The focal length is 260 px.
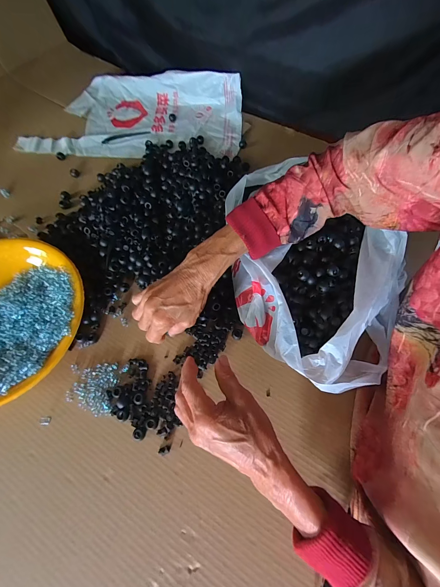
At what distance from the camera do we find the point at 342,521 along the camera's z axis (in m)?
0.23

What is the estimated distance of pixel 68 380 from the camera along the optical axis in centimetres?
35.9

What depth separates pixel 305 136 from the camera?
0.57 m

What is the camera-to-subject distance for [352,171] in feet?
0.89

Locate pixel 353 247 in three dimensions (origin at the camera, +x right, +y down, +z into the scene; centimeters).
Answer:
(18.5, -6.4, 36.4)

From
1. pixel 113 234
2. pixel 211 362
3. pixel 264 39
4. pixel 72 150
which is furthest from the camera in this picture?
pixel 72 150

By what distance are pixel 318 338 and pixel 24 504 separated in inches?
15.67

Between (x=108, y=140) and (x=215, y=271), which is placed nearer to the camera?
(x=215, y=271)

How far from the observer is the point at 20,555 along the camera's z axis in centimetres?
28.4

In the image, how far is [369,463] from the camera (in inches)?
11.05

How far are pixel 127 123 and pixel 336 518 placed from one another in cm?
73.7

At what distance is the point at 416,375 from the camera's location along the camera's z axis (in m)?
0.26

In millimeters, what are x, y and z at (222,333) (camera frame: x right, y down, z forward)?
(3, 58, 379)

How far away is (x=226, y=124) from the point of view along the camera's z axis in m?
0.58

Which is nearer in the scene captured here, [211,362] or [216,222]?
[211,362]

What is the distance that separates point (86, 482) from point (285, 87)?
0.74m

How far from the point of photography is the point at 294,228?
312mm

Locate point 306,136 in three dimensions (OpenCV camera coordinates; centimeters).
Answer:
(18.9, -34.2, 57.1)

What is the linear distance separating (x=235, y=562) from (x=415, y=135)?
0.45 meters

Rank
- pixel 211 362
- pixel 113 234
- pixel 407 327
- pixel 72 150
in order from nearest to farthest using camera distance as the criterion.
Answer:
pixel 407 327, pixel 211 362, pixel 113 234, pixel 72 150

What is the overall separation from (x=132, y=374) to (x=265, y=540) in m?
0.24

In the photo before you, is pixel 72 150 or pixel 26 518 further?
pixel 72 150

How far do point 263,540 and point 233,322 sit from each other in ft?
0.82
